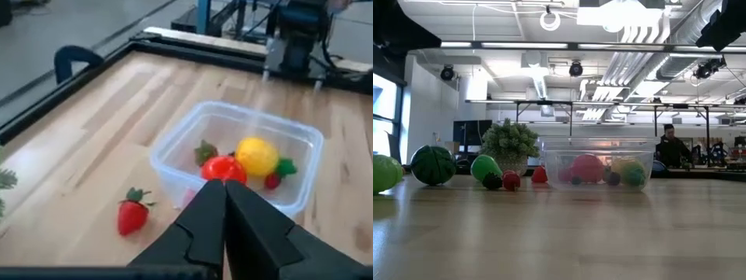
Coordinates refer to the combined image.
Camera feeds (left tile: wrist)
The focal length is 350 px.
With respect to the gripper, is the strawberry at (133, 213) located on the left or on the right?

left

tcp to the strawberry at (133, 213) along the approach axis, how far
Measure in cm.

21.8

